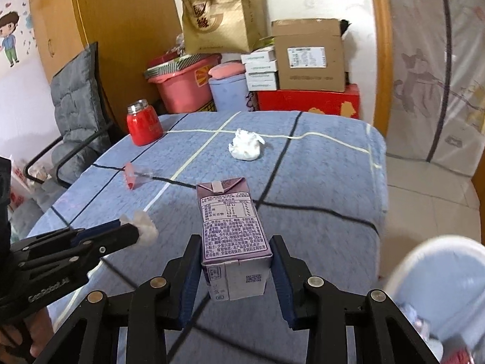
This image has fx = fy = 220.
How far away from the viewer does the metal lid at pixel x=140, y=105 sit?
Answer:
0.456 meters
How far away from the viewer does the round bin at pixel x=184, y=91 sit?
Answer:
0.817 meters
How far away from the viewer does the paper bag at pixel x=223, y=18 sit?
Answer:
0.582 meters
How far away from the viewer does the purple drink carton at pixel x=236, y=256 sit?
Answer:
0.104 meters
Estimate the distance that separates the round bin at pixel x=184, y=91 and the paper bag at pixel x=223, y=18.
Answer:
0.346 meters
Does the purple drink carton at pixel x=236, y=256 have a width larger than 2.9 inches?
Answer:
No
